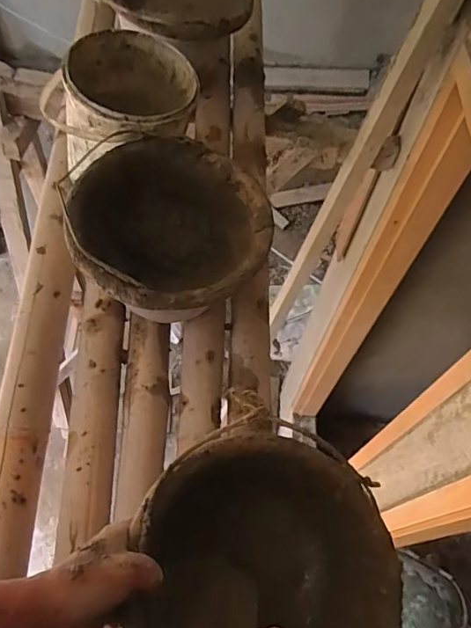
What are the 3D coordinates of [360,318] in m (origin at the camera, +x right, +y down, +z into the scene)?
(0.375, 0.016, 1.515)

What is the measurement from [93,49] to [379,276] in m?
0.882

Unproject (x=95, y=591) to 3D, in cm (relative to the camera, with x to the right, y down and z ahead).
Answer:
(-10.4, 20.7, 35.3)

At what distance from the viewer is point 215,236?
73.9 cm

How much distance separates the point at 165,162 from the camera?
69.7 cm

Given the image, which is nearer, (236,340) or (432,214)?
(236,340)

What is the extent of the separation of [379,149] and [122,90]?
0.540m

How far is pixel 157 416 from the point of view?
68.7cm

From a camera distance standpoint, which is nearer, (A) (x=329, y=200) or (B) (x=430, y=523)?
(B) (x=430, y=523)

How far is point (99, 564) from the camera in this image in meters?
0.359

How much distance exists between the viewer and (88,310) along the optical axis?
726 millimetres

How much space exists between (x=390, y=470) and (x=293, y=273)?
24.65 inches

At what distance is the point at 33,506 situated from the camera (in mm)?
585

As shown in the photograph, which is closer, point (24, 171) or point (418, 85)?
point (418, 85)

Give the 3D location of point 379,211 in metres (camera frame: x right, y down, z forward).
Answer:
(0.356, -0.253, 1.260)

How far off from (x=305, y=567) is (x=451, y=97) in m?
0.807

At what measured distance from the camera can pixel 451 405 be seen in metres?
0.758

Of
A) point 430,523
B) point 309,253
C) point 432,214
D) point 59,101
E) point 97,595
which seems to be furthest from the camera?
point 309,253

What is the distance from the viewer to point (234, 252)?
742mm

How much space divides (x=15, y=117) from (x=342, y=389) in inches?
79.26

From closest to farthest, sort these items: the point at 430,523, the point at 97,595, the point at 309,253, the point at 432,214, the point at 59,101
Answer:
the point at 97,595
the point at 430,523
the point at 59,101
the point at 432,214
the point at 309,253

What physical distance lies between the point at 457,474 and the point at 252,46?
0.963m

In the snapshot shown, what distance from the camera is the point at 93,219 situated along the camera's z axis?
0.707m
